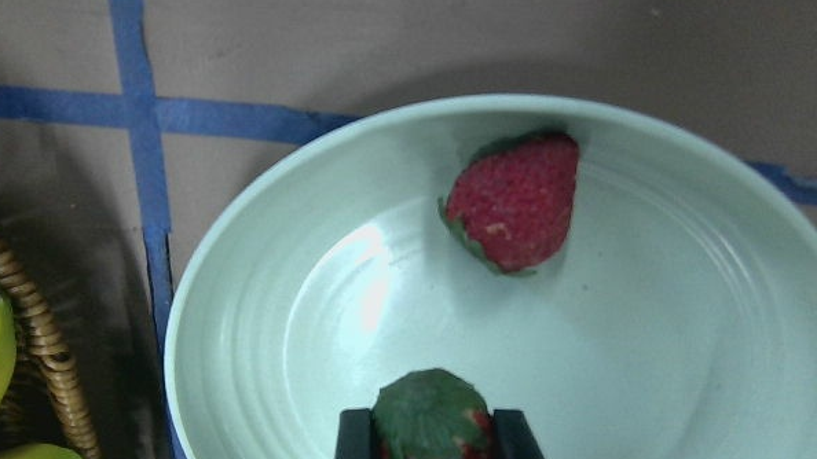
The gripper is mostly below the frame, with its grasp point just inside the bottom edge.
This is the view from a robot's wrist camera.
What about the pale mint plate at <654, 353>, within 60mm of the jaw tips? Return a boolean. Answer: false
